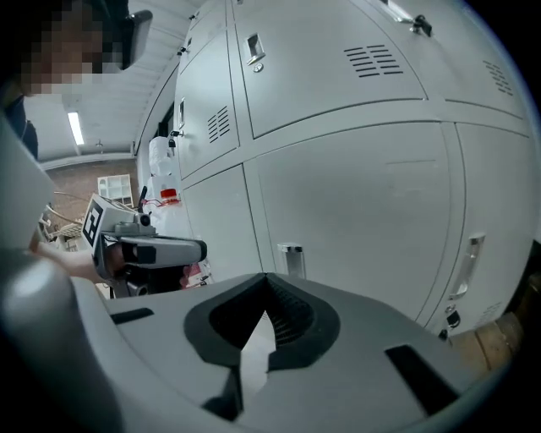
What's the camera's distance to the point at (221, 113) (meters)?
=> It's about 0.217 m away.
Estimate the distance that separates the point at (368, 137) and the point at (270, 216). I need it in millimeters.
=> Roughly 176 mm in a straight line.
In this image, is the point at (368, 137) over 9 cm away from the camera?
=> yes
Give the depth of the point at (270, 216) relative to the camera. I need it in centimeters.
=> About 20.8 cm.
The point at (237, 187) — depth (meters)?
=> Somewhere near 0.233 m.
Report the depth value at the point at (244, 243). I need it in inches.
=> 9.9 in from the camera.
